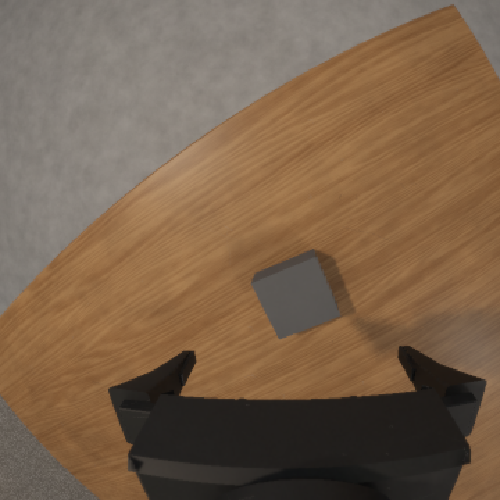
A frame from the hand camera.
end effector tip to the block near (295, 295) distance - 138 mm
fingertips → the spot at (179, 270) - 204 mm
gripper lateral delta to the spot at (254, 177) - 36 mm left
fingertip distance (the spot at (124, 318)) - 263 mm
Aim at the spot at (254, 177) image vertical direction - up
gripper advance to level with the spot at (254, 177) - 166 mm
